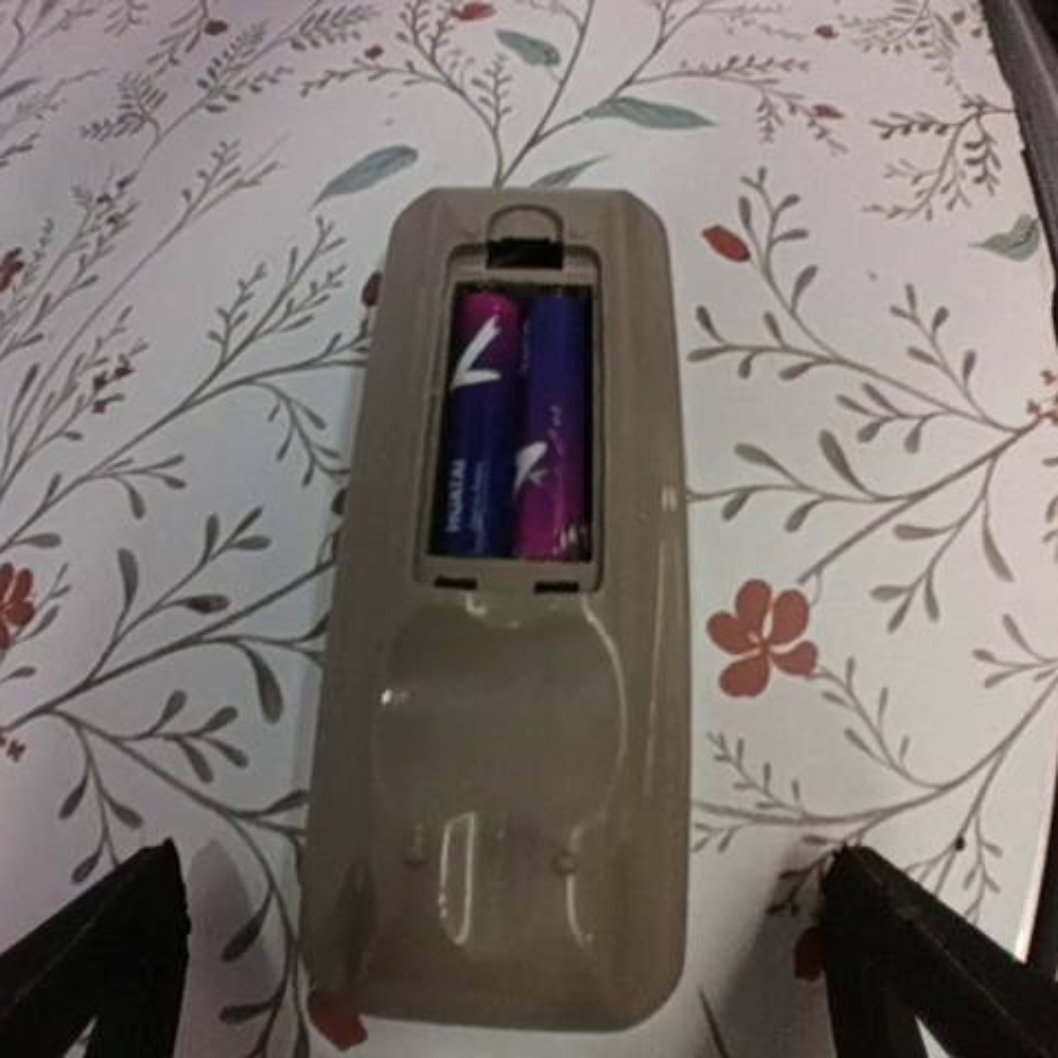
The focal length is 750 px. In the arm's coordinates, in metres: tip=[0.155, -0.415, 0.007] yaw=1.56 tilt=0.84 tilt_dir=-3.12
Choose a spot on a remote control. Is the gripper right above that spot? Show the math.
Remote control: pixel (508, 664)
Going straight down, the gripper lands at: (505, 899)
Offset right in the image ≈ 0.001 m
Offset up in the image ≈ 0.030 m
Image right, in the arm's axes = (cos(yaw), sin(yaw)) = (cos(1.56), sin(1.56)) = (0.011, 1.000)
Image up, in the arm's axes = (-sin(yaw), cos(yaw)) = (-1.000, 0.011)
Move = offset right × image right + offset up × image up = 0.001 × (0.011, 1.000) + 0.030 × (-1.000, 0.011) = (-0.030, 0.001) m
New position = tip + move = (0.155, -0.415) + (-0.030, 0.001) = (0.125, -0.414) m
Distance to move = √((-0.030)² + 0.001²) = 0.030 m
Lined up (within 0.02 m)? 0.030 ≥ 0.02, so no
